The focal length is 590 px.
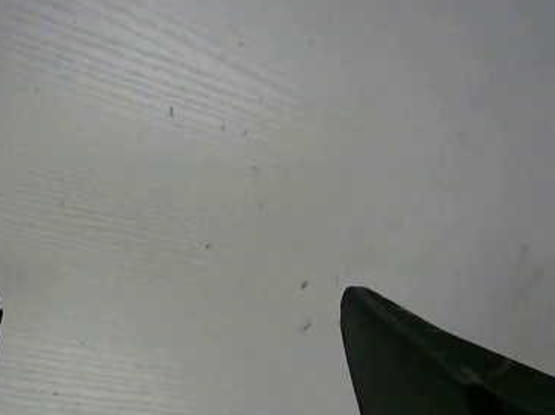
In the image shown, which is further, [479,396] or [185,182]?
[185,182]

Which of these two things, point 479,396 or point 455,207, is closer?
point 479,396

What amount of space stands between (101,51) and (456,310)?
29.7cm

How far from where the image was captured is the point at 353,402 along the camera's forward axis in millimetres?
382

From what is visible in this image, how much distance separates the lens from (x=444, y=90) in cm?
38.0

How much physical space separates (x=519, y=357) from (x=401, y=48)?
0.873ft

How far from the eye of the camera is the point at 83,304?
0.270 m

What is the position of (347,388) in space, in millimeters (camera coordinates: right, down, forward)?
(43, 116, 376)

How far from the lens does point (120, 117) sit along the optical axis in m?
0.267

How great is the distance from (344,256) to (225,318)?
0.277 feet

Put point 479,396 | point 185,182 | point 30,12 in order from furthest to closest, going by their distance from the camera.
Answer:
point 185,182 → point 30,12 → point 479,396

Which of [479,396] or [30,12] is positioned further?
[30,12]

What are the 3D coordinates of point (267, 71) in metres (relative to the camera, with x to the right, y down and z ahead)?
(-0.006, -0.071, 0.308)

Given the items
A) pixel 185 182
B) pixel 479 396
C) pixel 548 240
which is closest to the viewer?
pixel 479 396

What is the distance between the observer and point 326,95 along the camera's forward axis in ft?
1.087

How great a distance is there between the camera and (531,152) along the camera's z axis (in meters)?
0.438

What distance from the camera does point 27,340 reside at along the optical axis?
0.844ft

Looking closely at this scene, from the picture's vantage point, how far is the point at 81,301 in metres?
0.270

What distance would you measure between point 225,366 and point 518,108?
0.265 metres

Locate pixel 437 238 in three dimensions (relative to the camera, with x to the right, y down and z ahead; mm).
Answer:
(103, 21, 399)

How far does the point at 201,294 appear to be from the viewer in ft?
1.004

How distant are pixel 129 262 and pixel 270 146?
0.320 feet

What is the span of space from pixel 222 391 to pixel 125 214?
0.390 feet
